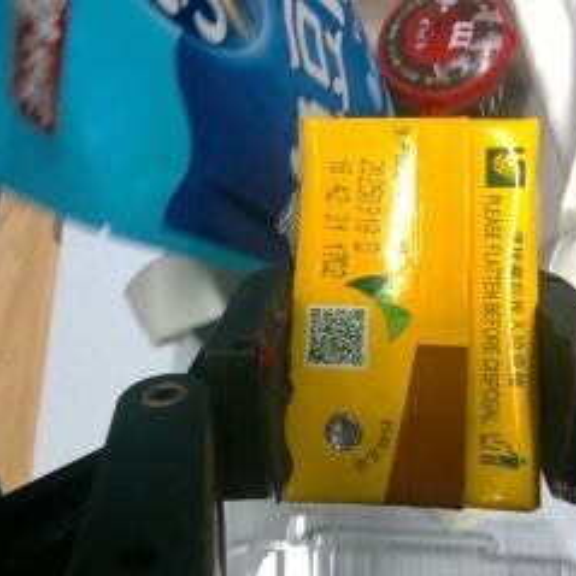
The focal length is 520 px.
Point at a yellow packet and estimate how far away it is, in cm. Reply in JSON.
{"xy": [410, 427], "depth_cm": 8.9}
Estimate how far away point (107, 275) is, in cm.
36.7
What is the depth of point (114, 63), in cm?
11.1
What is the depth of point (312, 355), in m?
0.09
